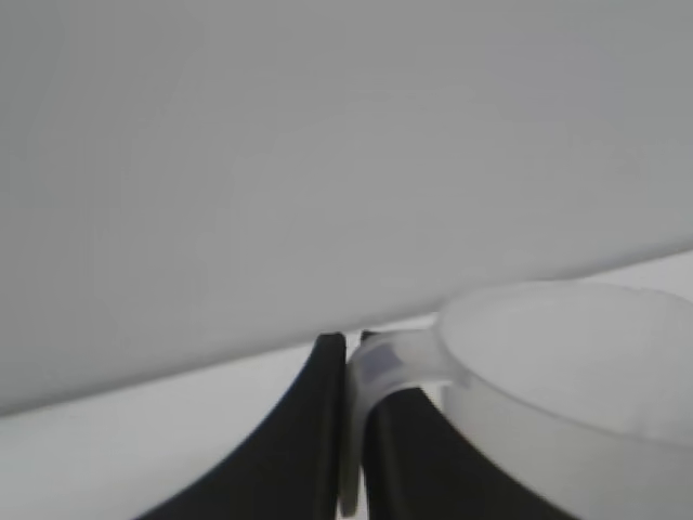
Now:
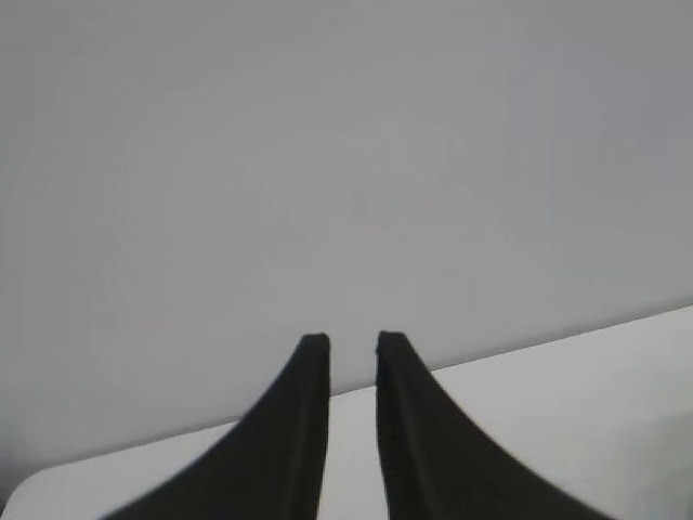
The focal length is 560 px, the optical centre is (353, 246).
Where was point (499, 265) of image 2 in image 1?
[342, 201]
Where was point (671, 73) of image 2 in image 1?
out of view
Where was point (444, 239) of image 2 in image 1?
[245, 148]
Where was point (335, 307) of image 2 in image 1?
[35, 262]
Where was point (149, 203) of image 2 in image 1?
out of view
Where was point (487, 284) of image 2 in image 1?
[323, 230]
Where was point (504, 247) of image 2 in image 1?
[349, 170]
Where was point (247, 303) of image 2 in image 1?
out of view
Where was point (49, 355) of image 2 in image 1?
out of view
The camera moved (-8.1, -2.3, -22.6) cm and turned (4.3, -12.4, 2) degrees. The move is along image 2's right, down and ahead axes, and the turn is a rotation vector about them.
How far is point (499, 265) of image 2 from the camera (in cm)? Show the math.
Match in image 1: (342, 201)
Lens distortion: small
With the camera's turn undone = (342, 201) rotated by (-4.3, 12.4, -2) degrees = (464, 241)
Disparity in x = 464 - 499 = -35 px
Pixels from centre = 464 - 353 = 111 px
Depth = (focal length · move right - pixels from centre · move ahead) / disparity = (560 · (-8.1) - 111 · (-22.6)) / (-35) = (-4536 - (-2508.6)) / (-35) = -2027.4 / (-35) = 57.9 cm
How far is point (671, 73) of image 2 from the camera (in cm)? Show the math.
Match in image 1: out of view, so can't triangulate
Estimated depth ≈ 50.4 cm
